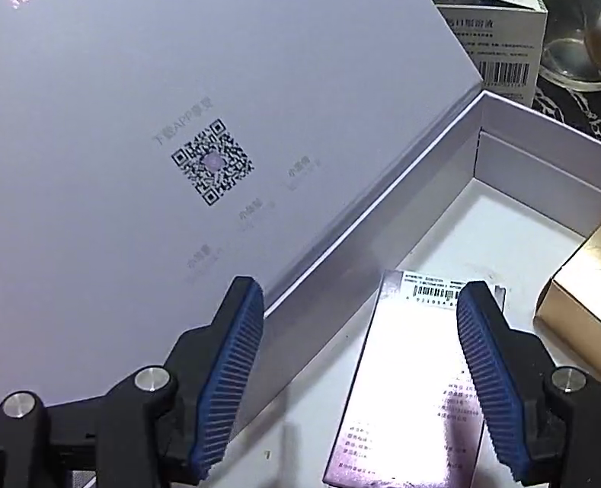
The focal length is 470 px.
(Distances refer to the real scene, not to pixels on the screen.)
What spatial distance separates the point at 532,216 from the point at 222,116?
0.15m

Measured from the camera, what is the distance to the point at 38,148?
11.4cm

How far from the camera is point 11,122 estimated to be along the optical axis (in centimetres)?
11.0

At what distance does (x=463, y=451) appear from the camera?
0.473 feet

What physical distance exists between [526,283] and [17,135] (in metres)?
0.20

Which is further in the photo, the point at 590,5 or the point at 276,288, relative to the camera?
the point at 590,5

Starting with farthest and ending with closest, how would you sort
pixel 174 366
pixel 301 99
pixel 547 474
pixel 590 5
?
1. pixel 590 5
2. pixel 301 99
3. pixel 174 366
4. pixel 547 474

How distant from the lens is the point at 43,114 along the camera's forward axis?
11.3 centimetres

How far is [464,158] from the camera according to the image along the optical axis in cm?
19.5

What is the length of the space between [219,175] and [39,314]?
68 millimetres

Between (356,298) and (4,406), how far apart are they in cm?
13.9

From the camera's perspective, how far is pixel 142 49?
0.12m

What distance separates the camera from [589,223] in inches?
7.09

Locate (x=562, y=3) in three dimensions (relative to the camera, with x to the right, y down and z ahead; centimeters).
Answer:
(14.1, -12.7, 19.9)

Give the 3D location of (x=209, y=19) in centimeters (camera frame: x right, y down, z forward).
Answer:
(-3.0, -6.7, 12.9)

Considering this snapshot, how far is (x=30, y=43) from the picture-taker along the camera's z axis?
0.11 metres

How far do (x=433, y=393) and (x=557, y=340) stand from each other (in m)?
0.06

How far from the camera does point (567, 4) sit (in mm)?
199

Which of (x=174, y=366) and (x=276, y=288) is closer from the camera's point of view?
(x=174, y=366)

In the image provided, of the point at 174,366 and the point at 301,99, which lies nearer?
the point at 174,366

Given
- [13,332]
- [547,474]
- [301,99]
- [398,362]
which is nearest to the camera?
[547,474]

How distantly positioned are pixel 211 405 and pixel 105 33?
10.4cm

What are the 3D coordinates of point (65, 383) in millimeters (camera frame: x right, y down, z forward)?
(-69, 43, 121)
